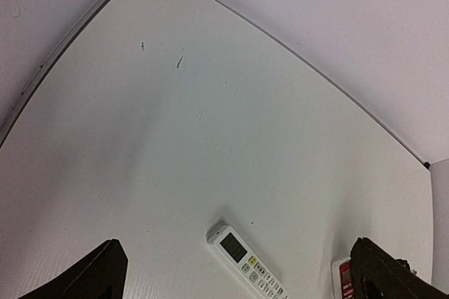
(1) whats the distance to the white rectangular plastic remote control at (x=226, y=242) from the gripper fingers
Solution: 241 millimeters
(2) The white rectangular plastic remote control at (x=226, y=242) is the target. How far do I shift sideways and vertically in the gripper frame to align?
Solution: left 14 millimeters, down 182 millimeters
